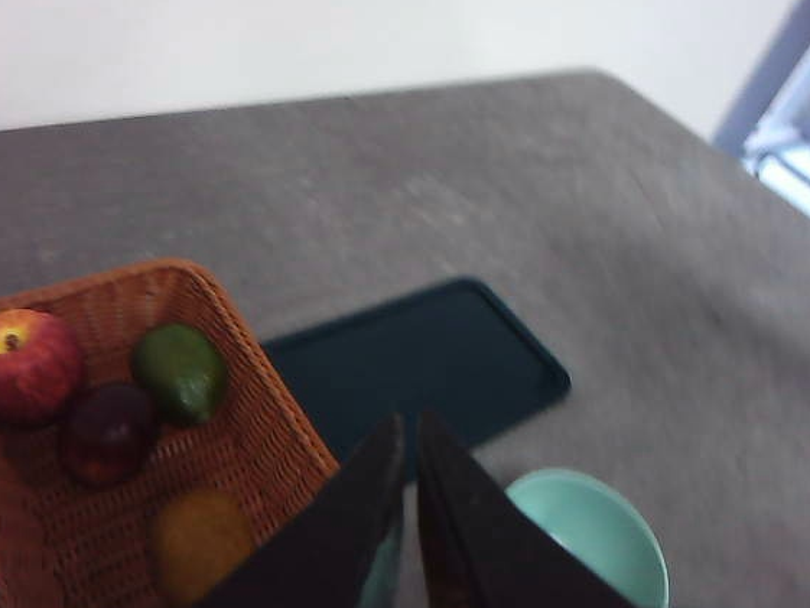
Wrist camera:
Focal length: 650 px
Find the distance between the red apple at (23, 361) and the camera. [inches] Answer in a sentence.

Along the camera's viewing axis, the red apple at (23, 361) is 16.1 inches out.

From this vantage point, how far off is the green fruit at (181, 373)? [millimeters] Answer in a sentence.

The green fruit at (181, 373) has a depth from the camera of 449 millimeters.

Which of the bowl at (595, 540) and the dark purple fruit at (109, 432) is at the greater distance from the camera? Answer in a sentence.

Comparing the dark purple fruit at (109, 432) and the bowl at (595, 540), the more distant object is the bowl.

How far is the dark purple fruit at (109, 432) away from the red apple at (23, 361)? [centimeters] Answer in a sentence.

The 3D distance between the dark purple fruit at (109, 432) and the red apple at (23, 361) comes to 7.1 centimeters.

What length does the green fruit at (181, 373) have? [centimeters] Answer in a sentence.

The estimate for the length of the green fruit at (181, 373) is 7.5 centimeters.

